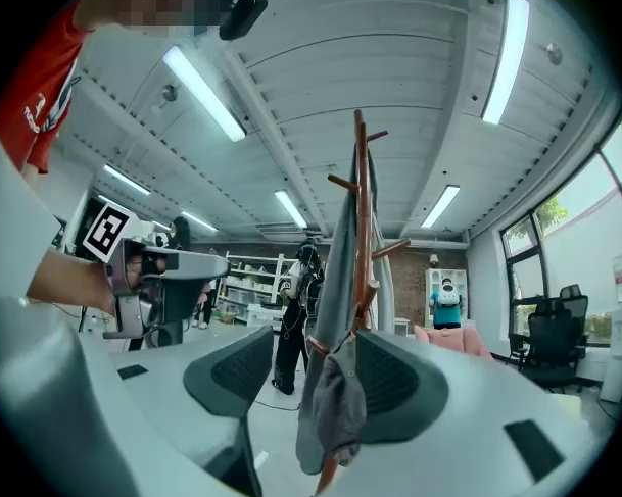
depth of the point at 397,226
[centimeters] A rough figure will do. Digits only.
331
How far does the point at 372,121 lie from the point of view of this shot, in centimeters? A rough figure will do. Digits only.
132
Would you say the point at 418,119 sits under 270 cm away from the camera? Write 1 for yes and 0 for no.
1
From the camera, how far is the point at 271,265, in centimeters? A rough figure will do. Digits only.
413
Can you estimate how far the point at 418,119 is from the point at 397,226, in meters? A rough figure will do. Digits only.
2.49
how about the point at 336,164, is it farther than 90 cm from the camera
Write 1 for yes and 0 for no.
1
